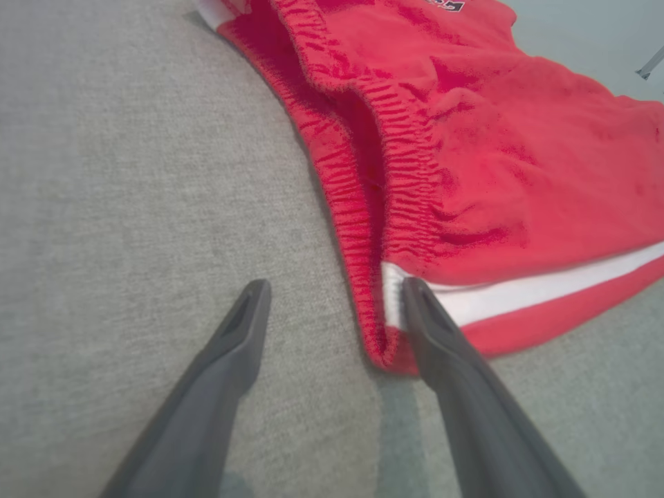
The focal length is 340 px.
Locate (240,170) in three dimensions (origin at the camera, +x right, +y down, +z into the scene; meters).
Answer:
(-0.031, -0.027, 0.119)

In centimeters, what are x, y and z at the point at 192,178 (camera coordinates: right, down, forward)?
(-4.5, -2.3, 11.2)

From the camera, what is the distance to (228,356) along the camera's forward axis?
7.3 centimetres

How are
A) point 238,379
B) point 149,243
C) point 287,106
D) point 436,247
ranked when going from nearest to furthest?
point 238,379
point 149,243
point 436,247
point 287,106

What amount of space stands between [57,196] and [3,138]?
28 mm

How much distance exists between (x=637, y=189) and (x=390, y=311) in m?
0.20

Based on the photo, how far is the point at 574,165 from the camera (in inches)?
7.36

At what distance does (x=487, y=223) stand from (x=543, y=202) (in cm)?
4.8

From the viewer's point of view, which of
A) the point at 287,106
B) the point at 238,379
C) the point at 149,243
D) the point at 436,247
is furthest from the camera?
the point at 287,106

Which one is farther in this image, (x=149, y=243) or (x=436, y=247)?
(x=436, y=247)

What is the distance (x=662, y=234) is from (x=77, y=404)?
27.0 cm

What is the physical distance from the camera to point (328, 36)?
0.14 m

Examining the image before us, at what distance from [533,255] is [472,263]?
34 millimetres

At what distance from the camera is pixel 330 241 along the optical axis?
117mm

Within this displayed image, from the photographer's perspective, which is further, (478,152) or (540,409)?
(478,152)

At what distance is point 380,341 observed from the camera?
0.10 meters

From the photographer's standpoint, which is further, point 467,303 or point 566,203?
point 566,203

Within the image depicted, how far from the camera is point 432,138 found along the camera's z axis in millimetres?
133

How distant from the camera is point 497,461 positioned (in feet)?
0.18

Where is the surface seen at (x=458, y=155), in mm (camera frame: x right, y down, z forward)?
(55, -40, 147)

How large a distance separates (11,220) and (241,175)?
63mm

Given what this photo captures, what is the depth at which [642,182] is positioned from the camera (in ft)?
0.68

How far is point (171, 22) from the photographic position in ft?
0.52
